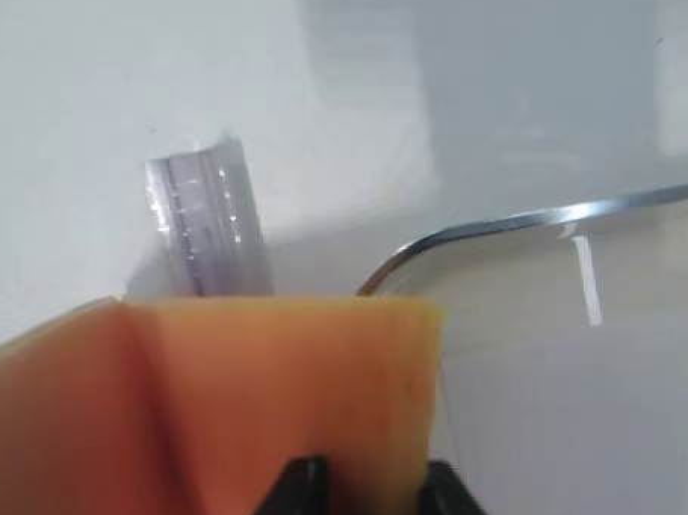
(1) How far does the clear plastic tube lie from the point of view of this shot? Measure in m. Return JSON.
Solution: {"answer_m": 0.166}
